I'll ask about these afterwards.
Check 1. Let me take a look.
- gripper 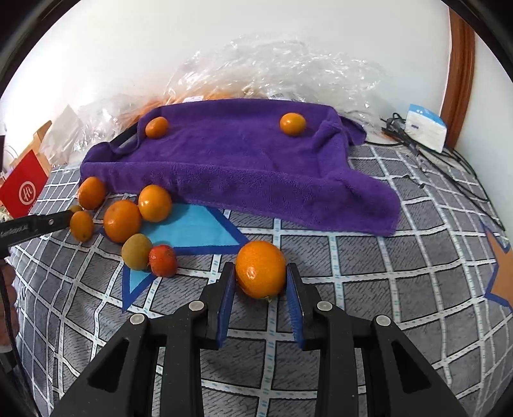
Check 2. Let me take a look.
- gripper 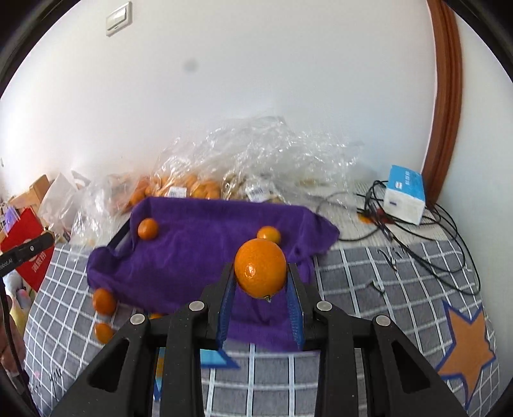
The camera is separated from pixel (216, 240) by 0.311 m.
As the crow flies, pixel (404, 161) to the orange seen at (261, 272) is 0.515 m.
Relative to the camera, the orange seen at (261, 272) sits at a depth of 0.102 m.
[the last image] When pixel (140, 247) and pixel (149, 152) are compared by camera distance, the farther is pixel (149, 152).
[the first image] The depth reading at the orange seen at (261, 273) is 0.101 m.
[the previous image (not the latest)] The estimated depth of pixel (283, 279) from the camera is 0.105 m.
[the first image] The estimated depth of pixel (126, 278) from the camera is 0.124 m.
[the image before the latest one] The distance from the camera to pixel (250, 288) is 0.101 m.
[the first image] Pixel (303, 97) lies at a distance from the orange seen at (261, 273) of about 0.311 m.
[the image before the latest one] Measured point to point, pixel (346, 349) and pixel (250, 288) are 0.062 m apart.
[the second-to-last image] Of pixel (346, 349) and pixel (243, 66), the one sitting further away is pixel (243, 66).
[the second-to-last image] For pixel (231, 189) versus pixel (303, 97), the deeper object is pixel (303, 97).
